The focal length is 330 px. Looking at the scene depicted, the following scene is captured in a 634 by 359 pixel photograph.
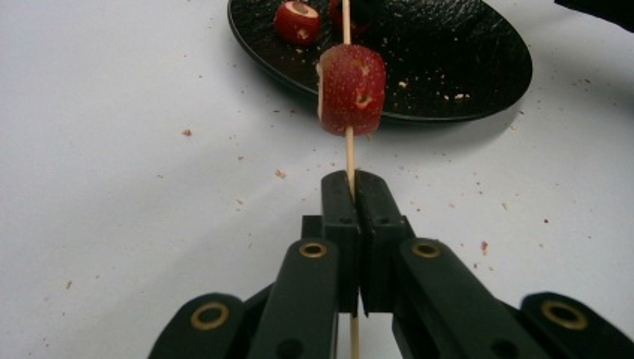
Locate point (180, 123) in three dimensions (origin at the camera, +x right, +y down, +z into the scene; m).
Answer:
(-0.073, -0.030, 0.172)

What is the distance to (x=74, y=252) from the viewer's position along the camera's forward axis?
4.91 inches

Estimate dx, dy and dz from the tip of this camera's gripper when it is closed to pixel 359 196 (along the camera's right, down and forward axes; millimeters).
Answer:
(2, -3, -26)

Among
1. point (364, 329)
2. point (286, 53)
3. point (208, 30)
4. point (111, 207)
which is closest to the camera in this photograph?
point (364, 329)

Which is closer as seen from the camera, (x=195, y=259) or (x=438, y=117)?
(x=195, y=259)

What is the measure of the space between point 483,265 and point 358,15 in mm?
168

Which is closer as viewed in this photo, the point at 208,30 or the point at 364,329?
the point at 364,329

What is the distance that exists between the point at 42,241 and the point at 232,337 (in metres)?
0.119

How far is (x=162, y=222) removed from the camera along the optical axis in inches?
5.39

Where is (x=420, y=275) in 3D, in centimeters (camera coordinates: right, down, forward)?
(1.9, 1.8, 6.0)

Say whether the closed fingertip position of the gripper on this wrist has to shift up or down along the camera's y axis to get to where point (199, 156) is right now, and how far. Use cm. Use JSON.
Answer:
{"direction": "up", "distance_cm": 1.9}

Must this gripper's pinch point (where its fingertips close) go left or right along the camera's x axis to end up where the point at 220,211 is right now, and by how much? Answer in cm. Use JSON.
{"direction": "left", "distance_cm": 5.2}

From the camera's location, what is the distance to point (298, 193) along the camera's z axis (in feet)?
0.507

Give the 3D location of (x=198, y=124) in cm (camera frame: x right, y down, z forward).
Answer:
(-6.4, -2.9, 17.3)

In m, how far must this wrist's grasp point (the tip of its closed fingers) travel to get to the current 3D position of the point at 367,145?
0.073

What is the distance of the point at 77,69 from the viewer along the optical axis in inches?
7.33

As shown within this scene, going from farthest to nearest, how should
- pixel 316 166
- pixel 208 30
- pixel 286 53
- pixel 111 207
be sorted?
pixel 208 30
pixel 286 53
pixel 316 166
pixel 111 207

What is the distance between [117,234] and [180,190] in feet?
0.099

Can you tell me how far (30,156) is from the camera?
14.8cm

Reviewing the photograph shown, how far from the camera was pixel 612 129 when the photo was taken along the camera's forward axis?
8.65 inches

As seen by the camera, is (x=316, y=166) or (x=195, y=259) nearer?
(x=195, y=259)

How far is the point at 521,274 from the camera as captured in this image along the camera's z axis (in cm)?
14.4

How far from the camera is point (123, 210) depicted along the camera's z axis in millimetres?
138

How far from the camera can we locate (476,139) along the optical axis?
7.68 inches

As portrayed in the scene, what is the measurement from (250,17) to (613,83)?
28.6 cm

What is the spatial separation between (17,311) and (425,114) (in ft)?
0.613

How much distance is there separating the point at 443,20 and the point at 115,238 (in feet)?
0.889
